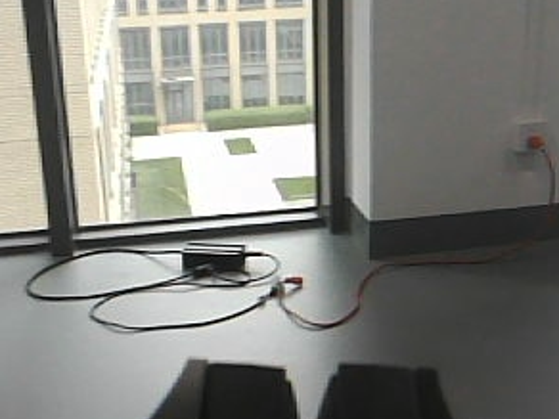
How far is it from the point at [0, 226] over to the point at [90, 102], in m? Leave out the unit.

0.42

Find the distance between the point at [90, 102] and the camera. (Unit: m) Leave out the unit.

2.47

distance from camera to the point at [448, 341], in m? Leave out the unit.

2.08

